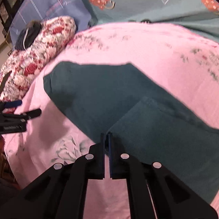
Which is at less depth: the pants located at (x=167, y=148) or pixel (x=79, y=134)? The pants located at (x=167, y=148) is nearer the lens.
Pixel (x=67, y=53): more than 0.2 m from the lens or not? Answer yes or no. Yes.
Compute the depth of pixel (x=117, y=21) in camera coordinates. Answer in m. 0.435 m.
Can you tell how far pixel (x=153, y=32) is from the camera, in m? 0.319 m or so.
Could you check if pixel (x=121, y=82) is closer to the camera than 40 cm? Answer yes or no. Yes.
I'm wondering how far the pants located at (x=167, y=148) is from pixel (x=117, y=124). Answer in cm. approx 9.1 cm
